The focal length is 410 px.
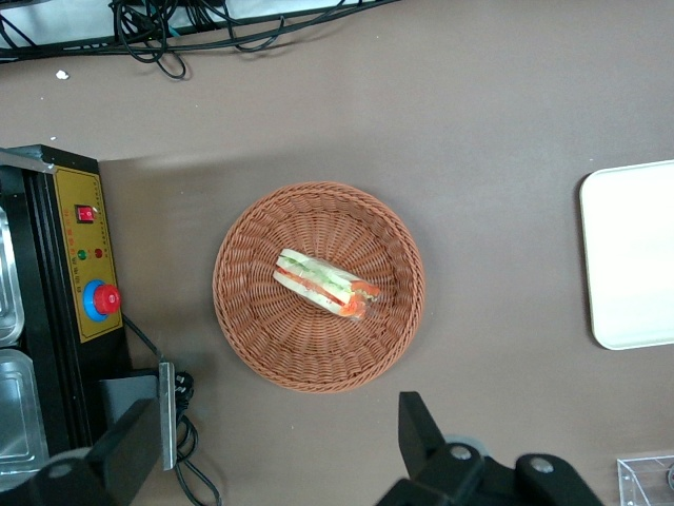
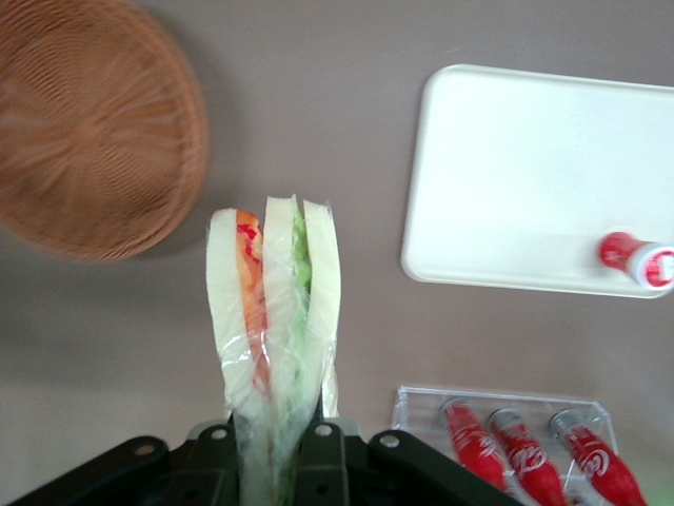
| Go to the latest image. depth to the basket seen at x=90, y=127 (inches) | 18.9 |
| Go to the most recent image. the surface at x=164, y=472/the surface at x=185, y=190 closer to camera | surface at x=164, y=472 |
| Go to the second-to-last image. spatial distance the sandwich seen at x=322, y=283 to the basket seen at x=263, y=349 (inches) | 6.2 |
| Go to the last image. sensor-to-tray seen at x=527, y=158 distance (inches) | 20.0 |
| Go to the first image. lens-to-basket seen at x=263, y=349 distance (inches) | 23.5 |
